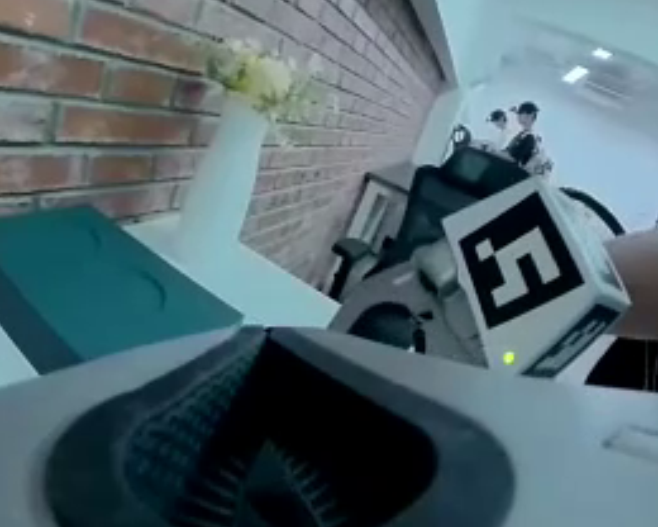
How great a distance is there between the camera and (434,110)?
9.247 ft

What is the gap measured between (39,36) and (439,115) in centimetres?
297.2

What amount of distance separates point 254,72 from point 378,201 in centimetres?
146.2

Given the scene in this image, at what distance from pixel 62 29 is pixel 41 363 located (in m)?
0.326

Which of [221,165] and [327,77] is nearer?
[221,165]

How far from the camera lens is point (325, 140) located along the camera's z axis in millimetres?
1108

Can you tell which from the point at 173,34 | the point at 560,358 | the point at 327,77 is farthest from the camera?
the point at 327,77

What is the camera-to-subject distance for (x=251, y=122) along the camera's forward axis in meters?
0.462

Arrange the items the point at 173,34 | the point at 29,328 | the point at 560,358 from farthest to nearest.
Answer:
1. the point at 173,34
2. the point at 29,328
3. the point at 560,358

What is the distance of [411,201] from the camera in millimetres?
1506

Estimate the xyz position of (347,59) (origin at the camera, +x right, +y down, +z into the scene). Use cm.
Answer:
(6.9, -55.5, 96.2)

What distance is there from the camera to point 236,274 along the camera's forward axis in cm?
57.0

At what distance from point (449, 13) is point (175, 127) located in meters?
1.231

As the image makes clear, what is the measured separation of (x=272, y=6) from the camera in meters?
0.555

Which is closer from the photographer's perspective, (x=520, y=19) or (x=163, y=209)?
(x=163, y=209)

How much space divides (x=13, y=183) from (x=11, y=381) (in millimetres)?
218

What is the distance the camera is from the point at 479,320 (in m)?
0.195

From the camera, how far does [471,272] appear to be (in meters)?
0.204

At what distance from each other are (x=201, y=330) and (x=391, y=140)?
183.8 cm

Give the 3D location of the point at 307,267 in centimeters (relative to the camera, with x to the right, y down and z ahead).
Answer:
(-9.0, 1.8, 166.5)

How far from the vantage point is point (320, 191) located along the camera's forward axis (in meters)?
1.303

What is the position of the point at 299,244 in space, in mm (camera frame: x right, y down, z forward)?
(-103, -66, 1399)

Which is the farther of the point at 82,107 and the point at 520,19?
the point at 520,19
